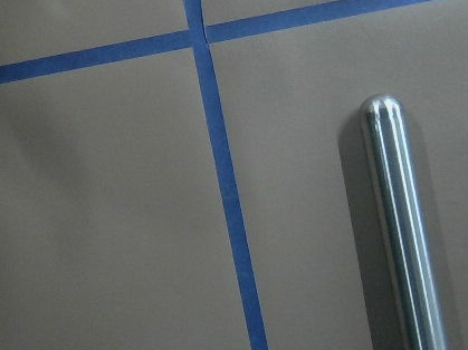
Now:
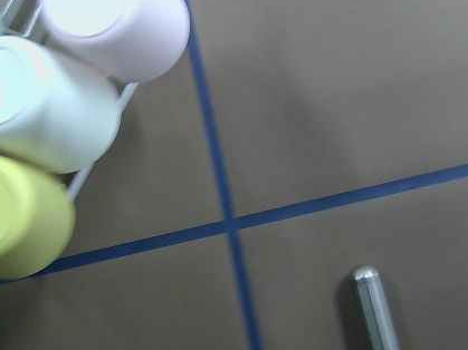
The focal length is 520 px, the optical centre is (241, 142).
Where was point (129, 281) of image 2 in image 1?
[56, 109]
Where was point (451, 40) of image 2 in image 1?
out of view
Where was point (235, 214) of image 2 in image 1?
[206, 21]
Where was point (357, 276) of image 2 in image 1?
[371, 111]
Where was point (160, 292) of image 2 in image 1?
[100, 125]
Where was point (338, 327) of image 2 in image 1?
[339, 175]
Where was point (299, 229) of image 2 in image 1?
[296, 45]
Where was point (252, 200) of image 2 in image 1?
[232, 1]
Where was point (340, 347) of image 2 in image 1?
[339, 200]
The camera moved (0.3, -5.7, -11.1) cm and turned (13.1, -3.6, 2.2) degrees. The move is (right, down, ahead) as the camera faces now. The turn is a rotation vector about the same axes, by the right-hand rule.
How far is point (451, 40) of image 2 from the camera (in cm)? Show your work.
Same point in image 1: out of view, so can't triangulate
Depth ≈ 41.8 cm
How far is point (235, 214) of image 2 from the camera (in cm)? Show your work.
Same point in image 1: (206, 21)
Lens distortion: small
Corrected for the turn = (206, 21) rotated by (-13.1, 3.6, -2.2) degrees = (237, 143)
Parallax in y = 143 - 214 = -71 px
Pixels from centre = 143 - 142 = 1 px
Depth = (focal length · move down - pixels from centre · move ahead) / parallax = (520 · (-5.7) - 1 · (-11.1)) / (-71) = (-2964 - (-11.1)) / (-71) = -2952.9 / (-71) = 41.6 cm
